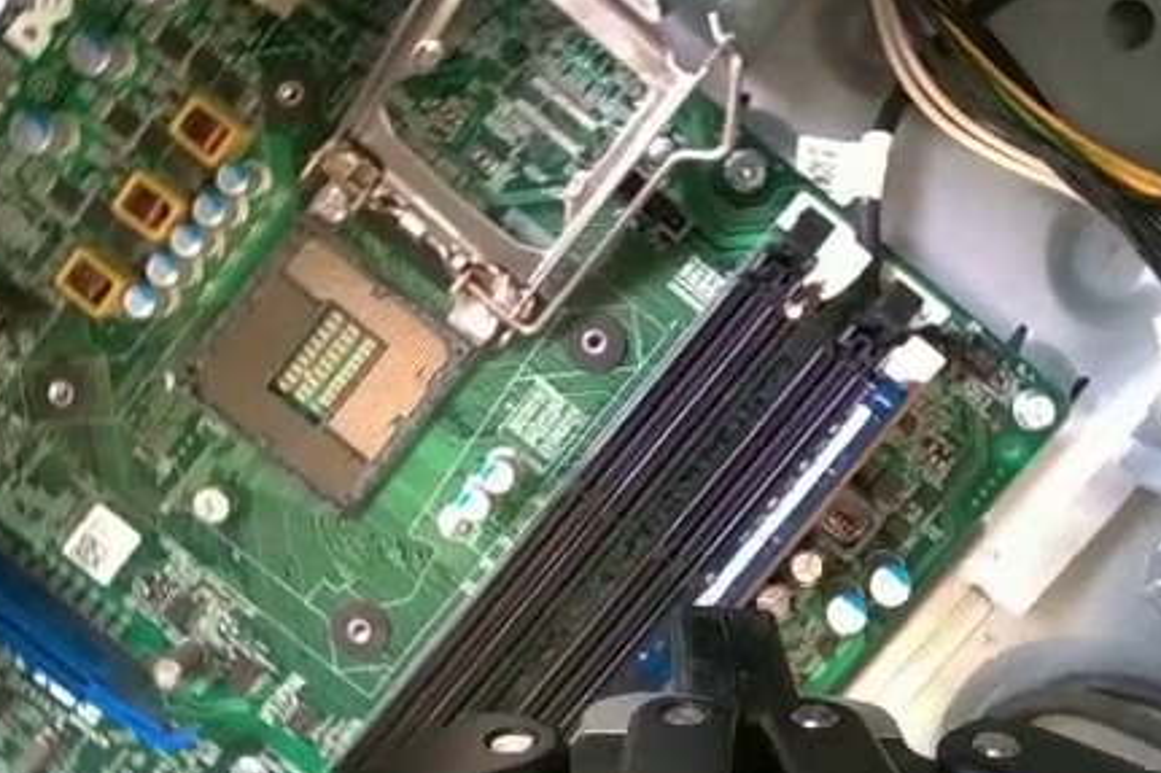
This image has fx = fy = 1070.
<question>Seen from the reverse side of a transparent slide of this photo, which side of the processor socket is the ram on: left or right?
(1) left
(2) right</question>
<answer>1</answer>
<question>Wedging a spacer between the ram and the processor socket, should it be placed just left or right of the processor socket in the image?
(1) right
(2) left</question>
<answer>1</answer>
